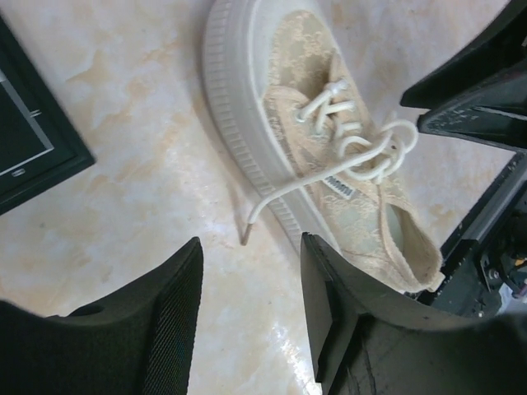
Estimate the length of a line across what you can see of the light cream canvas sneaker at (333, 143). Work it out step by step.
Physical span ≈ 12.5 cm
Opposite edges: (237, 162), (416, 127)
Span in the image = sqrt((416 - 237)^2 + (162 - 127)^2) = 182 px
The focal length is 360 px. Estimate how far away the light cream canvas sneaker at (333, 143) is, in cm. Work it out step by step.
Distance from the camera = focal length * physical span / span in the image = 360 * 12.5 / 182 = 24.7 cm
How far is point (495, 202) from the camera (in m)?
0.48
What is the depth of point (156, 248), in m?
0.22
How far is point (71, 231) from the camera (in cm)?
19.7
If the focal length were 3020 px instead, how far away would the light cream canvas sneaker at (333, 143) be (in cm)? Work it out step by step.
Distance from the camera = focal length * physical span / span in the image = 3020 * 12.5 / 182 = 207.4 cm
